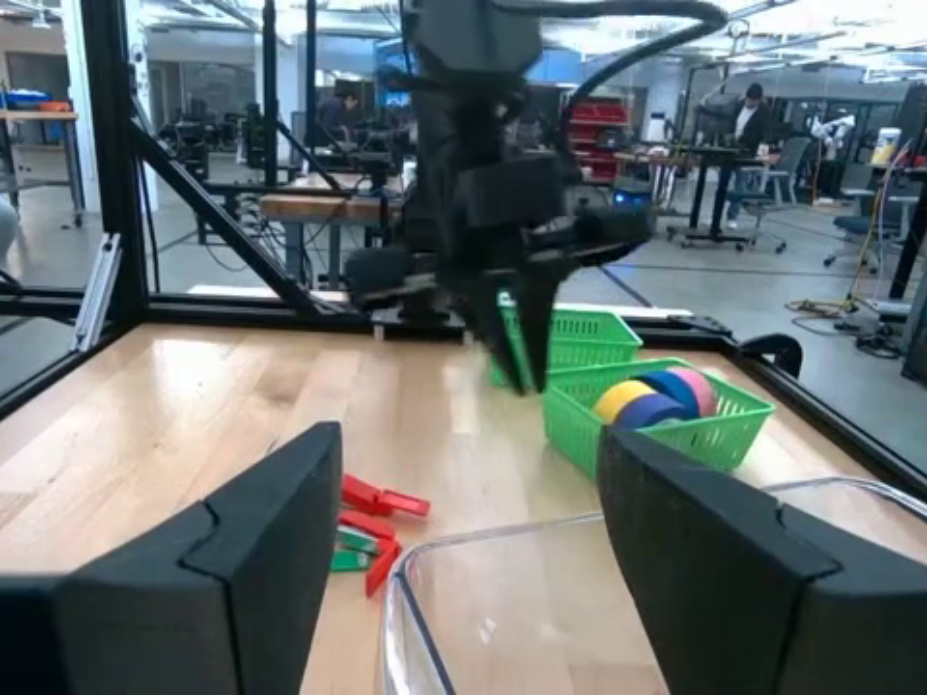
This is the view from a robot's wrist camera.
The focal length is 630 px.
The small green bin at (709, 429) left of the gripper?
Nope
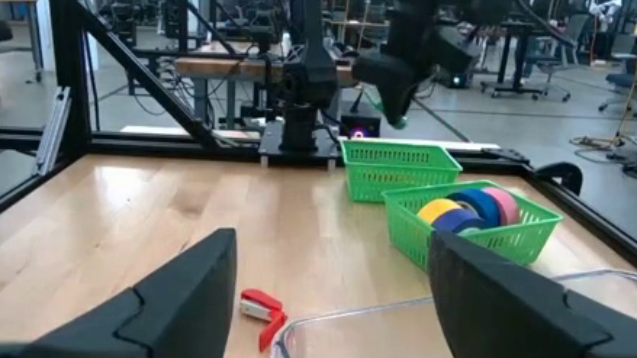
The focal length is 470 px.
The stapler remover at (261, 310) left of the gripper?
Yep
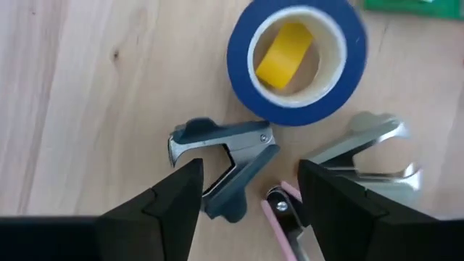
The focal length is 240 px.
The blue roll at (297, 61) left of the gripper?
Nope
